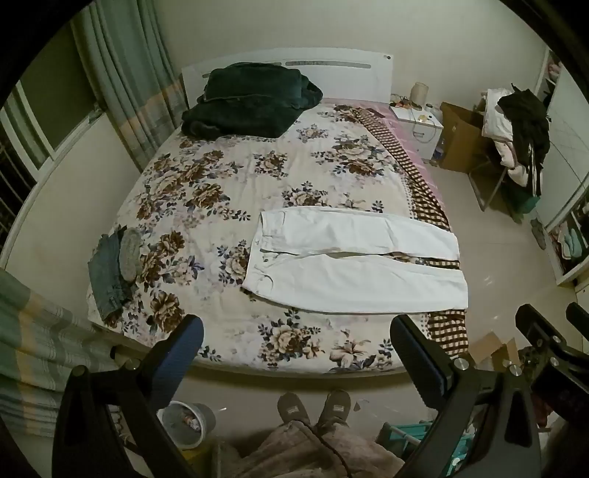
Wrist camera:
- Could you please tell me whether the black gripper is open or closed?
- Open, with its jaws apart
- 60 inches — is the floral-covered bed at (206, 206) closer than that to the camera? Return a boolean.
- true
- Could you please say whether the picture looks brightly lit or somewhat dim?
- Somewhat dim indoor lighting
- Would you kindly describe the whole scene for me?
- This is a bedroom seen from above, with a large bed under a floral sheet, white trousers laid flat on it and dark green fabric bundled near the headboard. Curtains hang on the left, while a small white bedside table, cardboard boxes and a chair piled with clothes are on the right. Someone's feet and black gripper parts show at the bottom of the view.
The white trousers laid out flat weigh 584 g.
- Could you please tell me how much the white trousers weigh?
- 584 g
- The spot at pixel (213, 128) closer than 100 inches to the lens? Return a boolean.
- true
